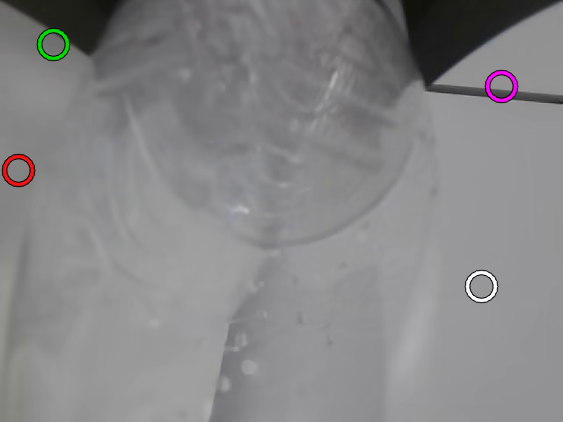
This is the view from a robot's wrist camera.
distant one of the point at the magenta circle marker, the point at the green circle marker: the point at the magenta circle marker
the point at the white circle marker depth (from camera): 35.3 cm
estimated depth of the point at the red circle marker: 21.9 cm
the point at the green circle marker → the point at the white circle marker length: 33.7 cm
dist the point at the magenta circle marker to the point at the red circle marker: 34.2 cm
